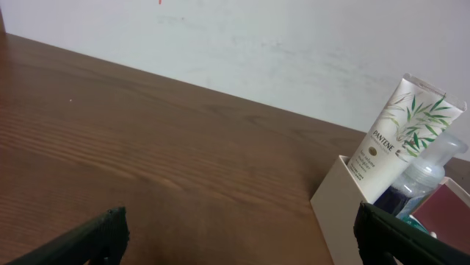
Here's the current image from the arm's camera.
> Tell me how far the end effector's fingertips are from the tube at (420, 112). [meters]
The tube is 0.233 metres away.
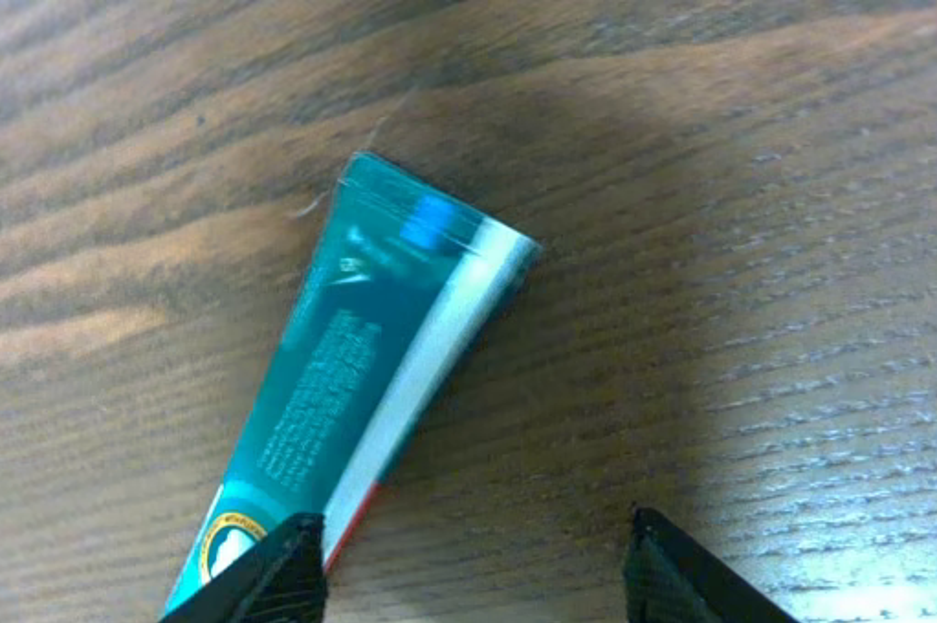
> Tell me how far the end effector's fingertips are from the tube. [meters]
The tube is 0.045 metres away.
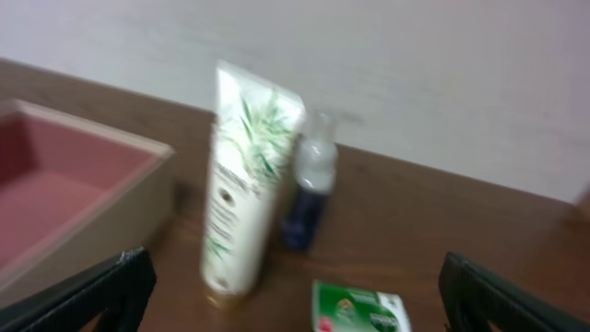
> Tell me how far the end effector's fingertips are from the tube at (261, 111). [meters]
The tube is 0.115 metres away.
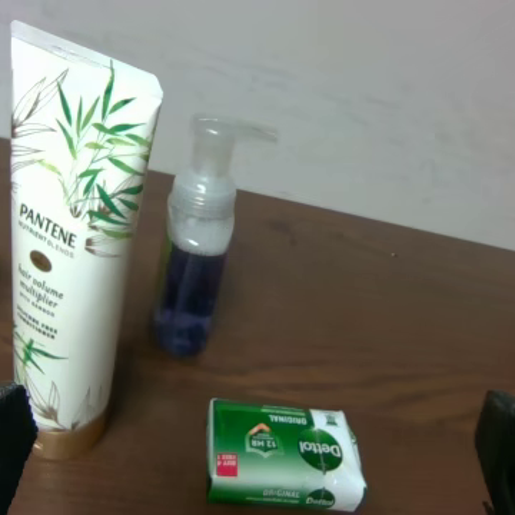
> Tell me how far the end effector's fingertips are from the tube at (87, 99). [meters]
The tube is 0.128 metres away.
